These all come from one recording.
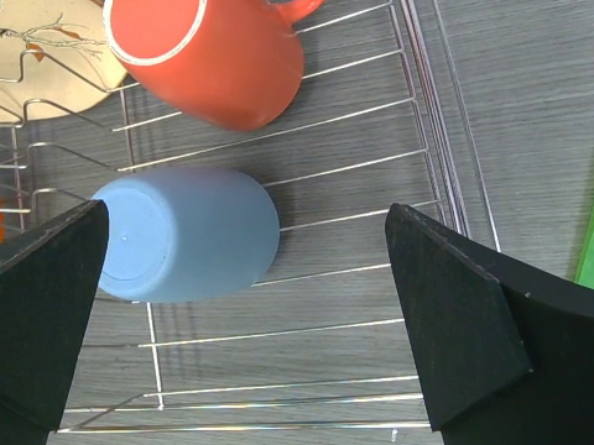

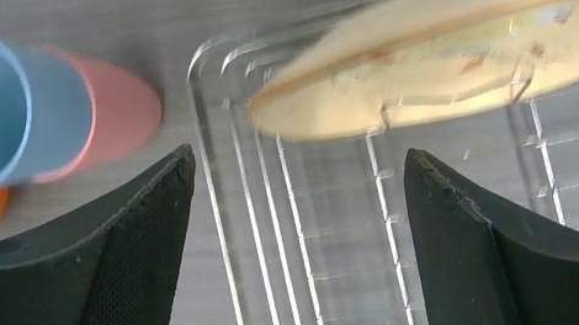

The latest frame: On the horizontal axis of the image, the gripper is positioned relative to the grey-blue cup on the right.
